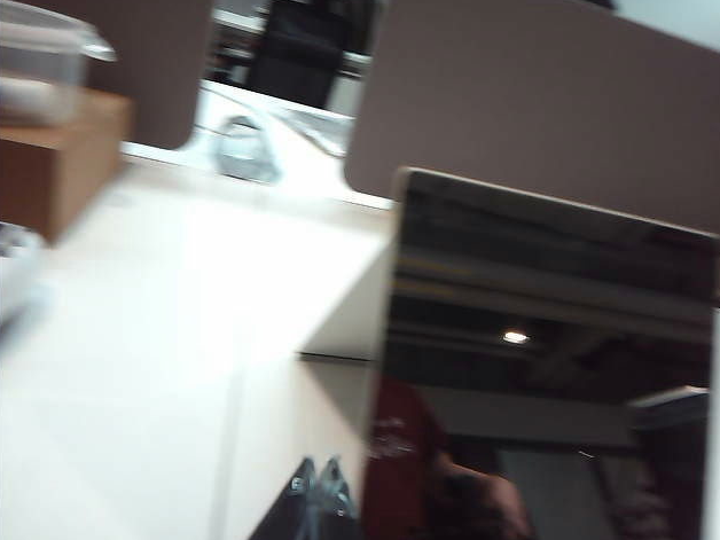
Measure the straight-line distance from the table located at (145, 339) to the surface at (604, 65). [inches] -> Estimated: 26.8 in.
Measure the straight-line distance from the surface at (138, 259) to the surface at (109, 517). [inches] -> Estimated: 10.7 in.
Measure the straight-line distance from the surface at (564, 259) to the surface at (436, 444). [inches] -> Estimated: 4.4 in.
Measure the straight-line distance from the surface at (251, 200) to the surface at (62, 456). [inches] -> Estimated: 18.0 in.
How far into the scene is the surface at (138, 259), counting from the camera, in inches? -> I'd say 19.1 in.
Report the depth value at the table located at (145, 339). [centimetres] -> 38.7 cm from the camera.
